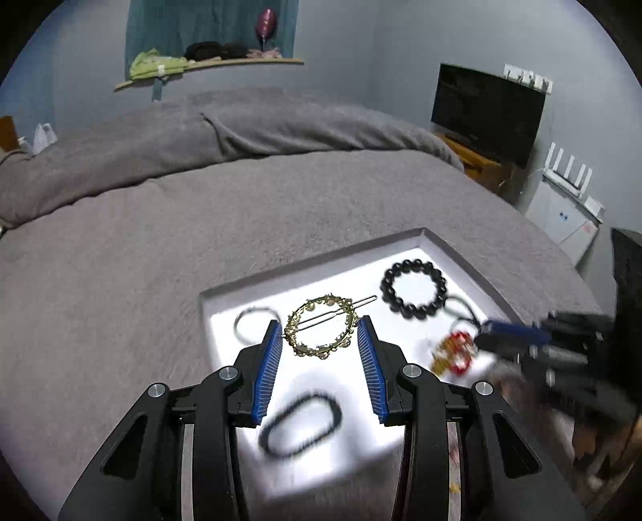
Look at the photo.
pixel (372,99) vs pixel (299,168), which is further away Pixel (372,99)
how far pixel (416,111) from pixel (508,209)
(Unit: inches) 62.7 in
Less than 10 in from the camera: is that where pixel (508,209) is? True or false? False
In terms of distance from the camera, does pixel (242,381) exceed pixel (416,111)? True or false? False
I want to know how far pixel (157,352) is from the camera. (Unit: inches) 7.7 in
